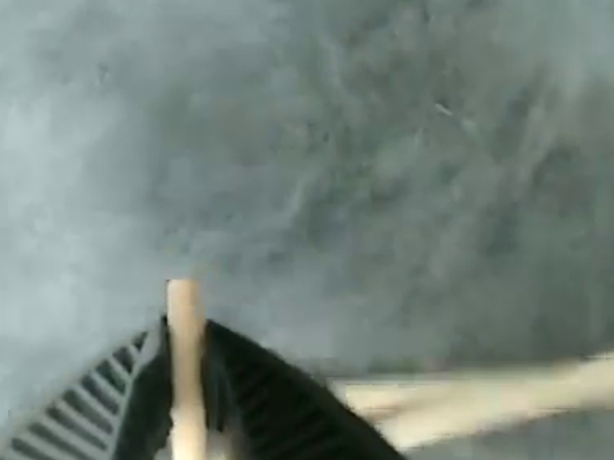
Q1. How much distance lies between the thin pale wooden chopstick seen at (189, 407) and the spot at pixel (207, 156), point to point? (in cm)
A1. Approximately 4.9 cm

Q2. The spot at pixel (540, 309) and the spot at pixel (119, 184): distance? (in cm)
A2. Approximately 8.8 cm

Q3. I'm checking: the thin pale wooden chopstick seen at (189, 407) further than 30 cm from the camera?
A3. No

